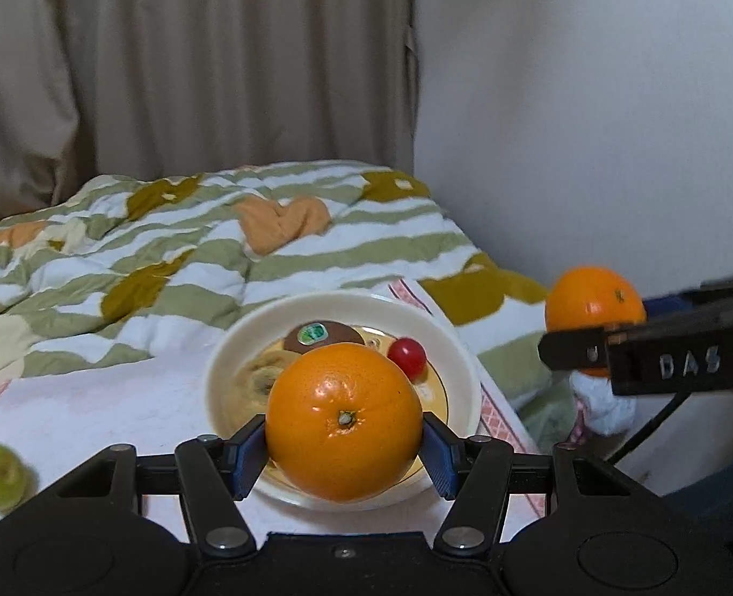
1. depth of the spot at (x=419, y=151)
129.7 cm
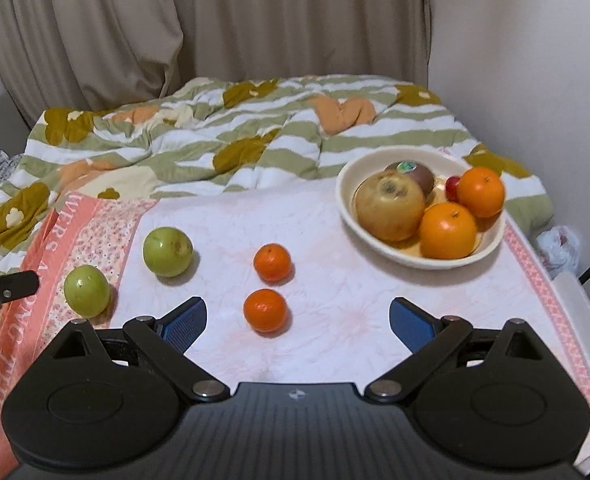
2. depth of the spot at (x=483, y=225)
29.7 cm
